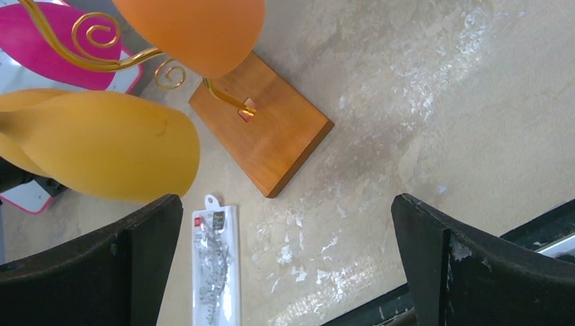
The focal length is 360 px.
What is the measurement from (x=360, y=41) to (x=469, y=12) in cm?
11.7

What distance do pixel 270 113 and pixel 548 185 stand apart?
29.8cm

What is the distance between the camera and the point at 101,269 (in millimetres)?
87

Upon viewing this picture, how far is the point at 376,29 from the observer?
1.362 feet

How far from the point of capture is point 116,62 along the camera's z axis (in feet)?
1.08

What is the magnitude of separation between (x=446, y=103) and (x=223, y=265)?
13.23 inches

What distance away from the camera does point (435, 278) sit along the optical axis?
4.22 inches

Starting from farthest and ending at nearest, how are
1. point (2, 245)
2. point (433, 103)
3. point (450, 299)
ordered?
point (2, 245)
point (433, 103)
point (450, 299)

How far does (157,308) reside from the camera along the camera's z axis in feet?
0.41

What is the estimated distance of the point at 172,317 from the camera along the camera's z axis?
1.692 ft

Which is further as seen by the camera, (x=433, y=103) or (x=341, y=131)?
(x=341, y=131)

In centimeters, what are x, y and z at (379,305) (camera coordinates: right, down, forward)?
(9.4, 14.5, 36.4)

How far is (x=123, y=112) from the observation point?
0.782ft

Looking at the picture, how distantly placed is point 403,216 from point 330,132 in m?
0.29

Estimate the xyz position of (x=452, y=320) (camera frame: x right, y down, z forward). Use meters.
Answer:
(0.045, 0.043, 0.096)

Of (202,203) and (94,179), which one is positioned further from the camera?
(202,203)

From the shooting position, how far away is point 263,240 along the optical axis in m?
0.45

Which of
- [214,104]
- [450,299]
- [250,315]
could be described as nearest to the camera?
[450,299]

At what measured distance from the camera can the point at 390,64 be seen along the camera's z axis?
399mm

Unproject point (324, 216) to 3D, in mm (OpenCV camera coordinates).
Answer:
(42, 62, 413)

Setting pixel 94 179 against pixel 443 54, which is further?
pixel 443 54

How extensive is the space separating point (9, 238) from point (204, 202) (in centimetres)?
63.0

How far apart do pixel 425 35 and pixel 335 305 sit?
307 mm
